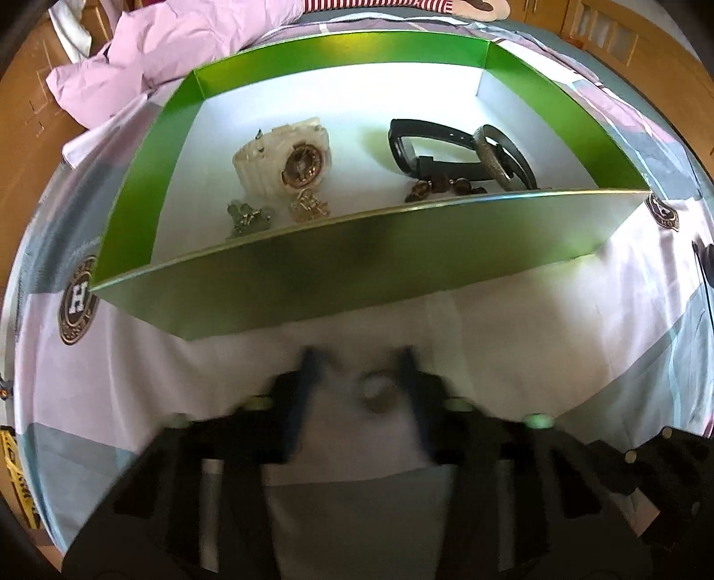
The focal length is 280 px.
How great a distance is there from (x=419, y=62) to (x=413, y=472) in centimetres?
29.9

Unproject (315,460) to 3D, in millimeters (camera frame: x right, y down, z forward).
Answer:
(-19, 79, 105)

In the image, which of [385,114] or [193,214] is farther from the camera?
[385,114]

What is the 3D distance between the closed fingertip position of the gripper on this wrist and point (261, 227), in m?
0.09

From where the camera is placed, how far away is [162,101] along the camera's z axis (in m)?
0.26

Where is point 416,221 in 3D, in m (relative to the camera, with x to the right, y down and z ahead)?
(0.017, -0.018, 0.074)

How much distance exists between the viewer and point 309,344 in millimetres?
128

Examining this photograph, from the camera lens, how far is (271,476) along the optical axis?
0.10 metres

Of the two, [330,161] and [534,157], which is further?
[534,157]

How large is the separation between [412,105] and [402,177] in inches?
4.08

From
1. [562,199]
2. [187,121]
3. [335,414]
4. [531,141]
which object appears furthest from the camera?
[531,141]

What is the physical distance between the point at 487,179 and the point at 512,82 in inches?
4.63

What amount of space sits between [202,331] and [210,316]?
22 mm

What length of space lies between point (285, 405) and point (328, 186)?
13.5 cm

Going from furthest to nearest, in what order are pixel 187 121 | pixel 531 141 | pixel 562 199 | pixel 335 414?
1. pixel 531 141
2. pixel 187 121
3. pixel 335 414
4. pixel 562 199

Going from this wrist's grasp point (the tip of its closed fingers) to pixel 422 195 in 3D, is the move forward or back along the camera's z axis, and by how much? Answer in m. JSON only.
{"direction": "forward", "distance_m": 0.028}

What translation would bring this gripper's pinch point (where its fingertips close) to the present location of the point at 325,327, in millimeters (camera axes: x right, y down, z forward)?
(-15, -14, 0)

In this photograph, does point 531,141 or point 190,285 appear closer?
point 190,285

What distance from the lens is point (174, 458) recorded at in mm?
51

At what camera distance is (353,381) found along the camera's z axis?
120 mm

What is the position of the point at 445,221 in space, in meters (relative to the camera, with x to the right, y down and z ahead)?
(0.026, -0.019, 0.077)

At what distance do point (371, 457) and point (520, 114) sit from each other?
0.27 metres

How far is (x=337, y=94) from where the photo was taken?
8.01 inches

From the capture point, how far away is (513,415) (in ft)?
0.35

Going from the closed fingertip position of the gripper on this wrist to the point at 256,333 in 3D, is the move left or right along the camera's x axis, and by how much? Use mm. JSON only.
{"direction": "left", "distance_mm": 50}

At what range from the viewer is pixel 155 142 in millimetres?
110

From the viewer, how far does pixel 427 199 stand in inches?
6.31
